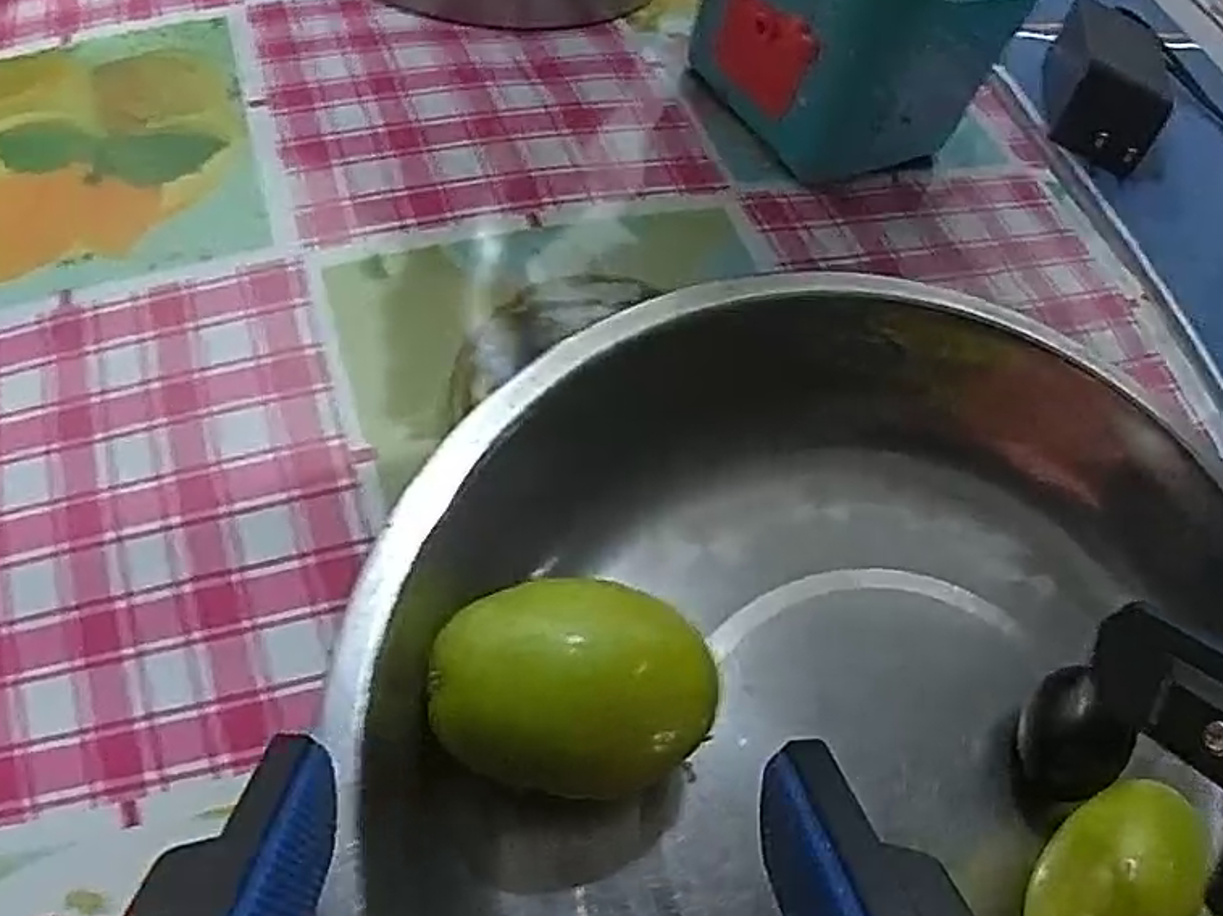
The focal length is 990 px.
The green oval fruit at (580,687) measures 2 inches across.
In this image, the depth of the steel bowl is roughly 9 inches.
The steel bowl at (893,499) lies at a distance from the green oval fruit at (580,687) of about 4 inches.
